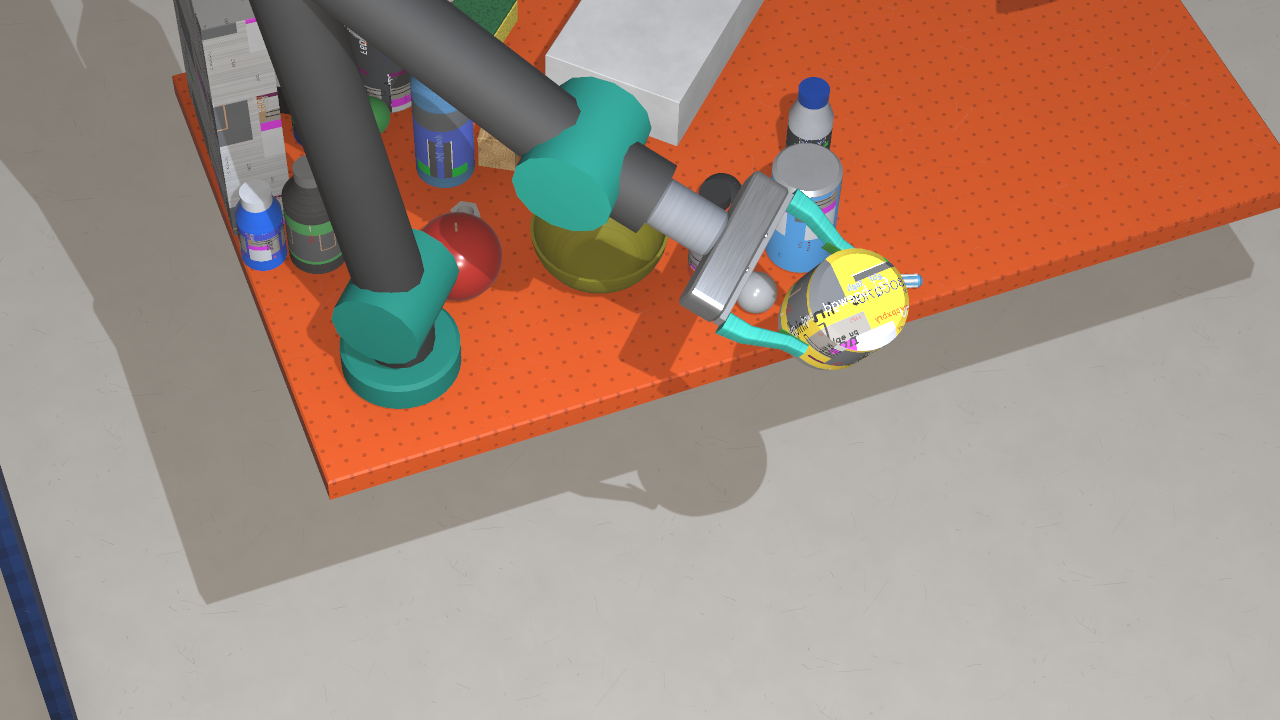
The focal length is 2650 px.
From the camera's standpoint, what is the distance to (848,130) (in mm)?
2650

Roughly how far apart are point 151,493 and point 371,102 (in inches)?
35.28

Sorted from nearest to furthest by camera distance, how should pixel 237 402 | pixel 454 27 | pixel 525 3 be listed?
pixel 454 27
pixel 525 3
pixel 237 402

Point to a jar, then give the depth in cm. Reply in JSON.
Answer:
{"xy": [845, 308], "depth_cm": 211.5}

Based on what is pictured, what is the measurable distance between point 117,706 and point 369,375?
0.904 meters

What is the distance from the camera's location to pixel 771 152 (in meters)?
2.631

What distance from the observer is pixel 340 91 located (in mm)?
2155

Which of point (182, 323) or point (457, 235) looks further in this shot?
point (182, 323)

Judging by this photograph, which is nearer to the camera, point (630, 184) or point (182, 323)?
point (630, 184)

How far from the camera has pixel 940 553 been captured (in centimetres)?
329.0

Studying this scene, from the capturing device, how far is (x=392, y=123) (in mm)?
2642

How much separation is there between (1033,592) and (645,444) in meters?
0.522

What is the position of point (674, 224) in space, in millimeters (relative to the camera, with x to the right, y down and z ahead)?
(28, -109, 2133)

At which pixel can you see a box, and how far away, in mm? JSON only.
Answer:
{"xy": [233, 95], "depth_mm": 2398}

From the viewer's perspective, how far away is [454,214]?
8.148 feet

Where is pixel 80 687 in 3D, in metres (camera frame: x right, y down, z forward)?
(-0.666, 0.390, 3.153)

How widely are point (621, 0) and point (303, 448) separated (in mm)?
941

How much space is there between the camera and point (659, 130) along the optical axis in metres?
2.625

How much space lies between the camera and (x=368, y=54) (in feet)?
8.455
